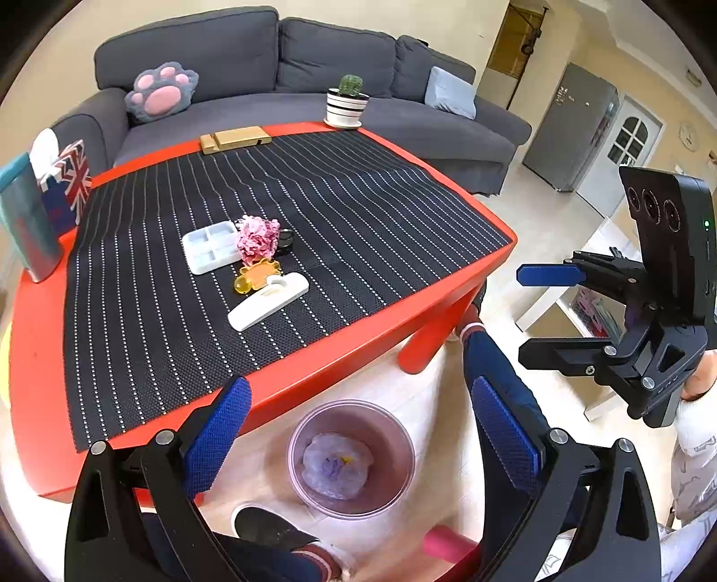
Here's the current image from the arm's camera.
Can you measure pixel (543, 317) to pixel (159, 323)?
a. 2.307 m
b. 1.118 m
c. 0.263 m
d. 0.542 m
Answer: b.
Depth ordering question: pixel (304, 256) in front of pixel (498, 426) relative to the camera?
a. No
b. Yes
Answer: a.
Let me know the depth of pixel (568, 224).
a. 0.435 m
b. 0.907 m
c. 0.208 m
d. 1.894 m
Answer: d.
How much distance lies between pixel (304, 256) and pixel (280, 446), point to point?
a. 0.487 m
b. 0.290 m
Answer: a.
